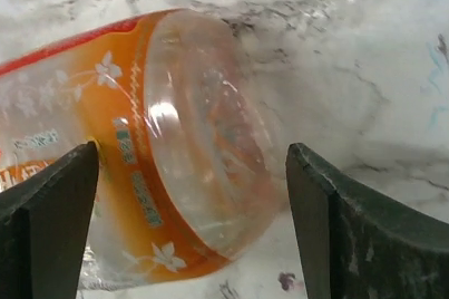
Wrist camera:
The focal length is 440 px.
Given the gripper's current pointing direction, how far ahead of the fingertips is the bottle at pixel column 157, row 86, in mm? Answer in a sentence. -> To be level with the bottle at pixel column 157, row 86, the gripper must still advance 11 mm.
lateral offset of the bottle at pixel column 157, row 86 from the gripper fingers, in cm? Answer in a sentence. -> Relative to the jaws, the side-to-side position of the bottle at pixel column 157, row 86 is 1 cm left.
